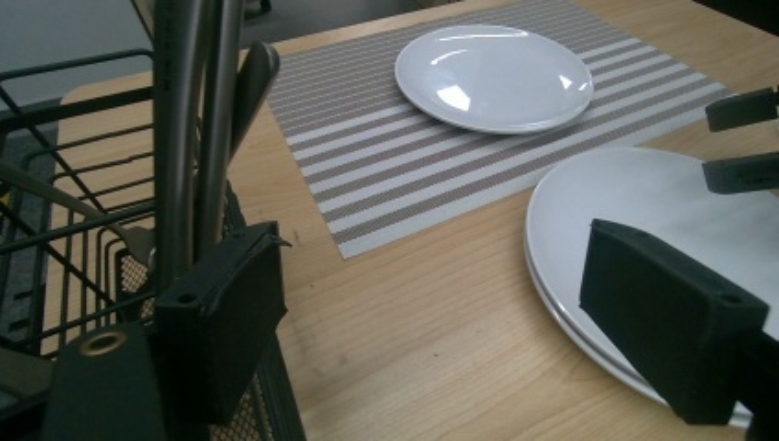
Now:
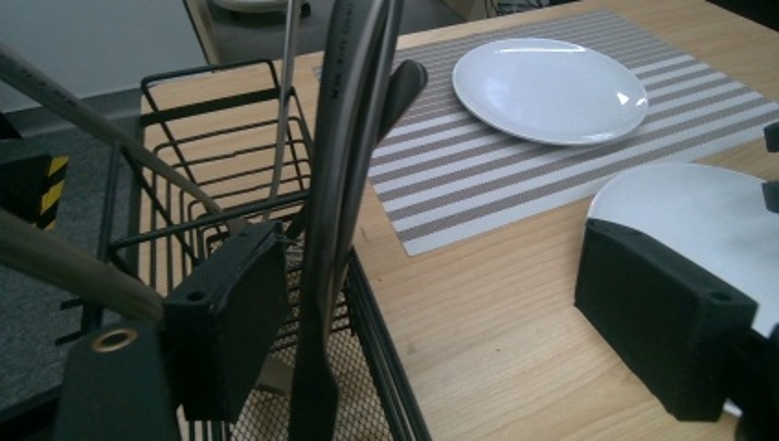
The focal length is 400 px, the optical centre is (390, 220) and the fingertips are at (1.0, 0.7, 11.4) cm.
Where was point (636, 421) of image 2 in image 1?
[577, 421]
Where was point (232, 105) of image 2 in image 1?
[112, 105]
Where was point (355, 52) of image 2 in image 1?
[185, 33]
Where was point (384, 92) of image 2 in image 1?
[233, 80]
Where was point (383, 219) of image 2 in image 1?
[318, 221]
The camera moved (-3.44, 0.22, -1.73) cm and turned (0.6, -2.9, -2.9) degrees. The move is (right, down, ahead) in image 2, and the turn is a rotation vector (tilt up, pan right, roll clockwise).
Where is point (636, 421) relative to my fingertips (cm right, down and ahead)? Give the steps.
In image 1: (577, 421)
Lens distortion: small
Corrected for the turn = (577, 421) rotated by (-0.6, 2.9, 2.9) degrees = (592, 441)
Shift in x = 592 - 636 = -44 px
Pixels from centre = 592 - 390 = 202 px
Depth = (focal length * move right - pixels from centre * move ahead) / shift = (400 * (-3.44) - 202 * (-1.73)) / (-44) = (-1376 - (-349.46)) / (-44) = -1026.54 / (-44) = 23.3 cm
Right of the camera: about 14.5 cm
Down from the camera: about 11.8 cm
From the fingertips = (right, down, depth) - fingertips = (14.5, 11.8, 23.3) - (1.0, 0.7, 11.4) = (13.5, 11.1, 11.9) cm
Would the fingertips close on that exact spot? no
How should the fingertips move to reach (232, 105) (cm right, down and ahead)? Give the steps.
In image 1: (112, 105)
Lens distortion: small
Corrected for the turn = (112, 105) rotated by (-0.6, 2.9, 2.9) degrees = (148, 100)
Shift in x = 148 - 232 = -84 px
Pixels from centre = 148 - 390 = -242 px
Depth = (focal length * move right - pixels from centre * move ahead) / shift = (400 * (-3.44) - (-242) * (-1.73)) / (-84) = (-1376 - 418.66) / (-84) = -1794.66 / (-84) = 21.4 cm
Right of the camera = (x - centre x) * depth / focal length = (232 - 390) * 21.4 / 400 = -8.5 cm
Down from the camera = (y - centre y) * depth / focal length = (105 - 220) * 21.4 / 400 = -6.2 cm
From the fingertips = (right, down, depth) - fingertips = (-8.5, -6.2, 21.4) - (1.0, 0.7, 11.4) = (-9.5, -6.9, 10.0) cm
Would the fingertips close on that exact spot? no
